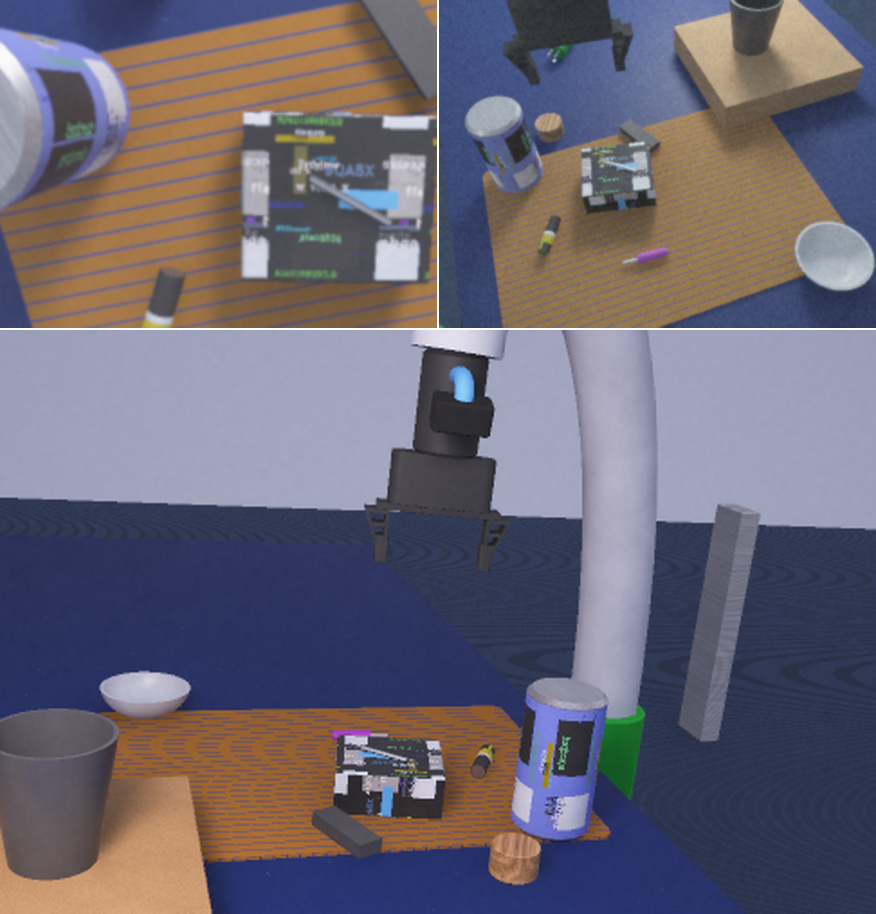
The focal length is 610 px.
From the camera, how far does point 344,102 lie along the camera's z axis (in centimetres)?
31.4

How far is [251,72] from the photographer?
0.318 m

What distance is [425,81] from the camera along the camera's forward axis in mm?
297

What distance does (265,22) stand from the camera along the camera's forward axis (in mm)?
314

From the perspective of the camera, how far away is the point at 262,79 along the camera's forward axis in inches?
12.51

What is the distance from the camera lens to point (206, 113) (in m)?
0.323

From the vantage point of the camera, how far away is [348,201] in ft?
0.915
